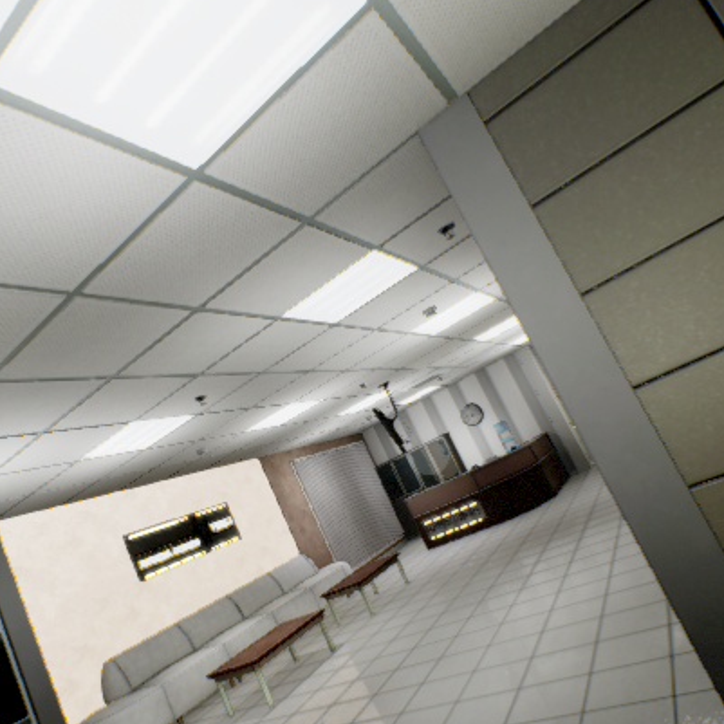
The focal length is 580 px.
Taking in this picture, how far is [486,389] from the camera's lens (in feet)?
49.8

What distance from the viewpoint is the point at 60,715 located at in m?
6.16

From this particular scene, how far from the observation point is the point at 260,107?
2.50 meters

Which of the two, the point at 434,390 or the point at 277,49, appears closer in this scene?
the point at 277,49

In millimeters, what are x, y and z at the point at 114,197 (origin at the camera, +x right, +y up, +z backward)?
(-1089, 706, -2511)

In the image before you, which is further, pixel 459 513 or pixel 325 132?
pixel 459 513

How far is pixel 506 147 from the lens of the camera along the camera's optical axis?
3088mm

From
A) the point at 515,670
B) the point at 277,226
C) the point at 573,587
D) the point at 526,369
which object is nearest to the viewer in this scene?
the point at 277,226

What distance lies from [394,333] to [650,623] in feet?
13.5

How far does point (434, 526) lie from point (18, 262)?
10.8 m

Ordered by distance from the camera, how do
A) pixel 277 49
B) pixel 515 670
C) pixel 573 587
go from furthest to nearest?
pixel 573 587 → pixel 515 670 → pixel 277 49

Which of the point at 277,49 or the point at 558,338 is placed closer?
the point at 277,49

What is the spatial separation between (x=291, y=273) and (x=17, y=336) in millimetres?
1827

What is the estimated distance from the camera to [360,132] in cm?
300

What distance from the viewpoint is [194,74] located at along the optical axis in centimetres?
215

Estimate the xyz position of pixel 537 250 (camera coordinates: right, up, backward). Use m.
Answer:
(0.83, 0.52, -2.99)

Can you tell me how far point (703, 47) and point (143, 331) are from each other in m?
3.29

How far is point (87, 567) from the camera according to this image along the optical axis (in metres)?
7.46

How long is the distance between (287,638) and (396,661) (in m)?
1.51

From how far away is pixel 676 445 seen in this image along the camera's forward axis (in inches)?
108

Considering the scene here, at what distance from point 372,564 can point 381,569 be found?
0.53 meters

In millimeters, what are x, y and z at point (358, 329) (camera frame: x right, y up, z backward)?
(-72, 319, -6305)

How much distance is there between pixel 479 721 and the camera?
372 centimetres
